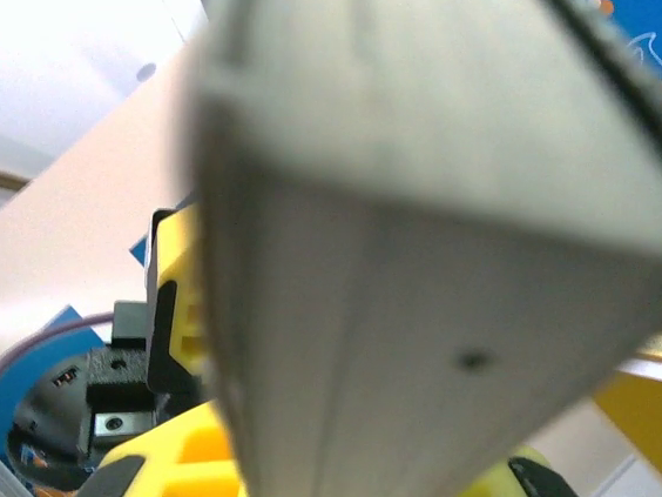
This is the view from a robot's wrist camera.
Tell me the distance from the viewpoint to pixel (x=83, y=248). Answer in centimetres.
=> 71.3 centimeters.
For my depth test, please say which of pixel (x=156, y=326) and pixel (x=34, y=257) is the farther object.
=> Probably pixel (x=34, y=257).
pixel (x=69, y=4) further from lens than pixel (x=613, y=19)
Write 1 for yes and 0 for no.
=> 1
For the log: distance between pixel (x=34, y=257) and pixel (x=156, y=326)? Answer in centimetres.
=> 70.7 centimeters or so.
What is the depth value of pixel (x=661, y=492)? Answer in centimetres.
=> 61.8 centimeters, roughly.
Range to pixel (x=2, y=221)? Answer in centimetres.
=> About 71.9 centimeters from the camera.
